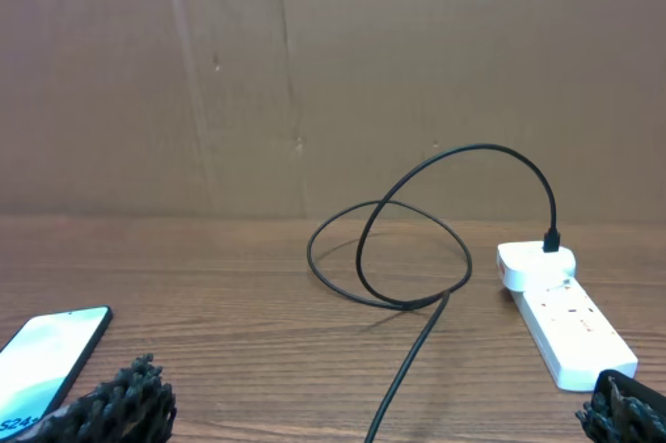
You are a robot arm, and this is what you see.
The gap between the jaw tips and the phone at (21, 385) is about 0.387 metres.
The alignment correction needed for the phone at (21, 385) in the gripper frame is 0.292 metres to the left and 0.178 metres down.
